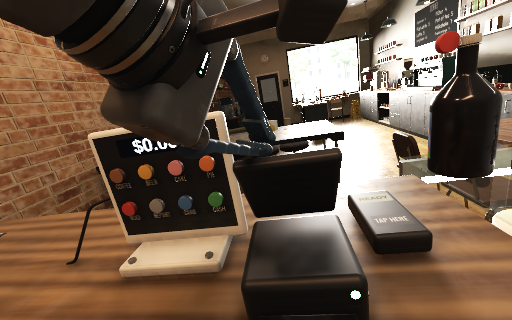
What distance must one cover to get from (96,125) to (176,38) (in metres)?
2.590

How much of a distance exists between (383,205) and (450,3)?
17.965ft

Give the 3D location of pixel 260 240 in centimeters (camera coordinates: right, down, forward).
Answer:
(0.6, 10.7, 29.7)

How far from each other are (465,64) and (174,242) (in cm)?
67.8

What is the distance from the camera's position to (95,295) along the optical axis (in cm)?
35.6

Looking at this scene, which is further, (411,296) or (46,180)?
(46,180)

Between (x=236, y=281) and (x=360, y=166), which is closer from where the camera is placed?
(x=236, y=281)

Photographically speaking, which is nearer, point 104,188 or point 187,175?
point 187,175

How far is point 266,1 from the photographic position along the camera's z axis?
0.331 ft

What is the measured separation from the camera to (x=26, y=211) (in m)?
1.530

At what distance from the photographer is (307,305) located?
0.227 m

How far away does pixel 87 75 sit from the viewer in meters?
2.160

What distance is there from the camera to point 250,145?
23.9 cm

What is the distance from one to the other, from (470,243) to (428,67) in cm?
484.8

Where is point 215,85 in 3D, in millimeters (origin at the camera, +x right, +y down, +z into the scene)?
(-27, -50, 150)

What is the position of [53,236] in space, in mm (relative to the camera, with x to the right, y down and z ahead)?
(-529, 200, 584)

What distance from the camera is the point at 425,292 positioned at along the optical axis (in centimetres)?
26.8

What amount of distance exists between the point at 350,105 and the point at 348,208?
860.1 centimetres

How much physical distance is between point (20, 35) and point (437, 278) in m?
2.601

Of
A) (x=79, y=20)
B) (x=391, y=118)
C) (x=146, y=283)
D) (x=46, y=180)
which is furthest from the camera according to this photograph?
(x=391, y=118)

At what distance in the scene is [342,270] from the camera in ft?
0.744

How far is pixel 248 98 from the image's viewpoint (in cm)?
22.0

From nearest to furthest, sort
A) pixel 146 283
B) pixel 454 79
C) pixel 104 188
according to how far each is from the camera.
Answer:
pixel 146 283
pixel 454 79
pixel 104 188
